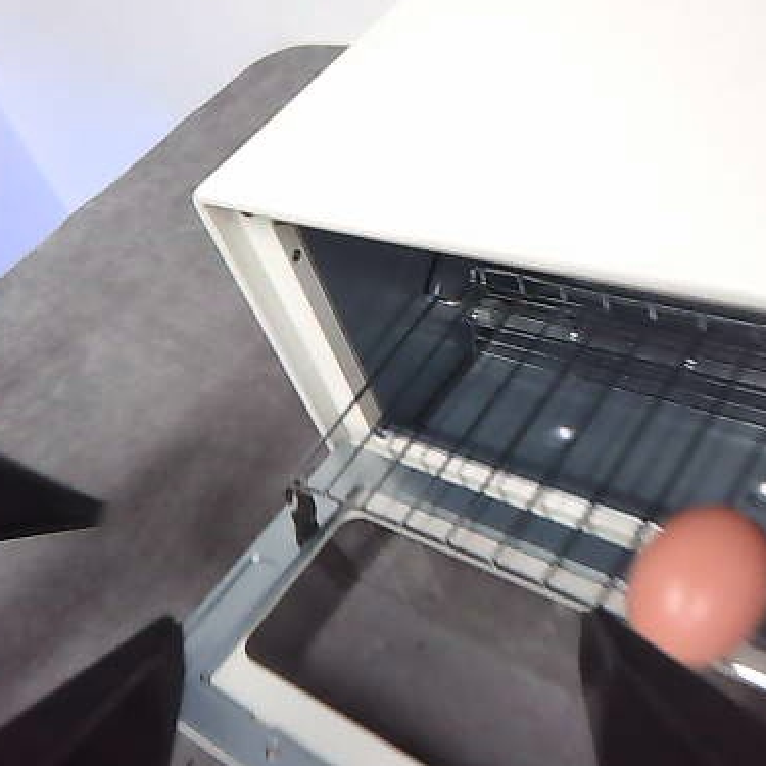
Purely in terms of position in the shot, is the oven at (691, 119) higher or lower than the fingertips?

Higher.

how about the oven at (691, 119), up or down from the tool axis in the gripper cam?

Up.

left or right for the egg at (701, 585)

Right.

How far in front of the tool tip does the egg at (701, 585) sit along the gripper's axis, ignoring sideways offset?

17.6 cm.

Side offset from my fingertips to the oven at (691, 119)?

Right: 10.0 cm.

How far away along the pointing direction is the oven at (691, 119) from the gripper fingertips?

20.9 cm.

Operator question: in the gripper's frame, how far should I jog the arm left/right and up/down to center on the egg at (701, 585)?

Right: 11.2 cm / down: 9.8 cm.

